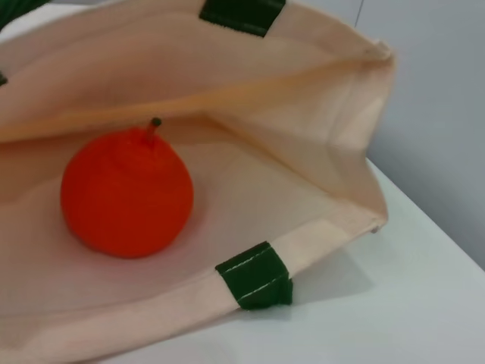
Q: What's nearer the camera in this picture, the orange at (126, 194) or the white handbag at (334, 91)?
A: orange
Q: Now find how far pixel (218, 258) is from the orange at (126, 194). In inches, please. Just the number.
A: 2.9
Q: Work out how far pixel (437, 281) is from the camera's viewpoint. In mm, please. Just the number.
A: 326
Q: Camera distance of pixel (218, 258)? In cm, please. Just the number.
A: 30.7
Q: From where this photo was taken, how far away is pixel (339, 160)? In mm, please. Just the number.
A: 337
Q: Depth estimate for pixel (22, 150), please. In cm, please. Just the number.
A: 36.9
